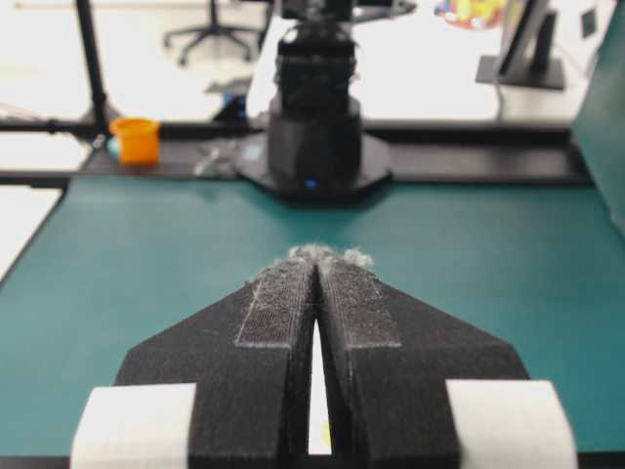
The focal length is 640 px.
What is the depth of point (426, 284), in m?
0.635
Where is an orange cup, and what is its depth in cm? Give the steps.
Location: (138, 134)
Edges: (118, 141), (158, 141)
Apparent span = 158 - 118 = 40 px
Actual span ≈ 5.2 cm
Distance = focal length * actual span / apparent span = 640 * 5.2 / 40 = 83.2 cm
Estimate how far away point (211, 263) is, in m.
0.664
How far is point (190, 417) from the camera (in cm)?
8.1
